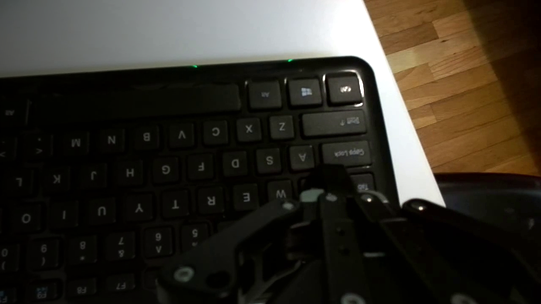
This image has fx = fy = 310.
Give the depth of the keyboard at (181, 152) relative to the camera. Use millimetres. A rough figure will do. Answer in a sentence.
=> The estimated depth of the keyboard at (181, 152) from the camera is 174 mm.
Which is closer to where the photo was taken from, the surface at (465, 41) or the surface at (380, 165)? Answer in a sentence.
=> Comparing the surface at (465, 41) with the surface at (380, 165), the nearer to the camera is the surface at (380, 165).
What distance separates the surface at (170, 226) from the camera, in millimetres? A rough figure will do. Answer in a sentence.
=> The surface at (170, 226) has a depth from the camera of 165 mm.
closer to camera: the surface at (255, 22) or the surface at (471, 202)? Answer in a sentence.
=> Comparing the surface at (255, 22) and the surface at (471, 202), the smaller distance from the camera belongs to the surface at (255, 22).
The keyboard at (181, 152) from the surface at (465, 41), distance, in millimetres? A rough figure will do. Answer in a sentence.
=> Between the keyboard at (181, 152) and the surface at (465, 41), the distance is 1147 mm.
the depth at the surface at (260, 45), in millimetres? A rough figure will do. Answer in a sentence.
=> The camera sees the surface at (260, 45) at a depth of 203 mm.
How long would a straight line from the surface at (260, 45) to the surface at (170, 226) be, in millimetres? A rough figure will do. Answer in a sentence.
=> distance from the surface at (260, 45) to the surface at (170, 226) is roughly 125 mm
